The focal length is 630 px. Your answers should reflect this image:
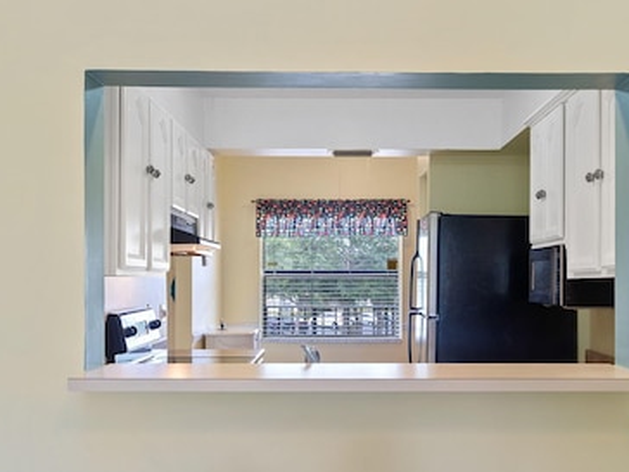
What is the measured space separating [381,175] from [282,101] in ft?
6.04

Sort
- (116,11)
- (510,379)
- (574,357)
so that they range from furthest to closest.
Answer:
(574,357) > (116,11) > (510,379)

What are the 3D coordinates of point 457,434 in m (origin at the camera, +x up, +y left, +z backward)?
(-0.57, -0.41, -1.77)

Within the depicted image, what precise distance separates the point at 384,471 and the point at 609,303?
1.10 meters

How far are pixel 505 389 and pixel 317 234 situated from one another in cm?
384

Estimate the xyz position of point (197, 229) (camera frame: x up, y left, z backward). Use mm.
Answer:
(32, 644, -3621)

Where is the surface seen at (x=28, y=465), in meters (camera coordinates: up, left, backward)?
(-0.65, 0.80, -1.80)

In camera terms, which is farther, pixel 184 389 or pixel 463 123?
pixel 463 123

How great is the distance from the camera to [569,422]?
174cm

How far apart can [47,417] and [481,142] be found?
8.75 ft

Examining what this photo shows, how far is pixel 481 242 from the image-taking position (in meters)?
3.35

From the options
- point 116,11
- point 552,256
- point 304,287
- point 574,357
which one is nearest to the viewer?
point 116,11

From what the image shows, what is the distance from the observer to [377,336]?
5390 millimetres

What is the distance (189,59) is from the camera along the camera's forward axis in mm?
1835

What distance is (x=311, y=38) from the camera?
5.97 ft

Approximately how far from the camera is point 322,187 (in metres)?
5.37

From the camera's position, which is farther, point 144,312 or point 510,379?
point 144,312

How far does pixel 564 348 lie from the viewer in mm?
3246

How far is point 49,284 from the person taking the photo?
1.83m

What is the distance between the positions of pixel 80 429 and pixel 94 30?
3.66 ft

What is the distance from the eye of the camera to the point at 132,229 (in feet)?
7.50

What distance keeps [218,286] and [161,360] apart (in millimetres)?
2311

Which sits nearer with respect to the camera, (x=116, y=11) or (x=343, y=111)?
(x=116, y=11)
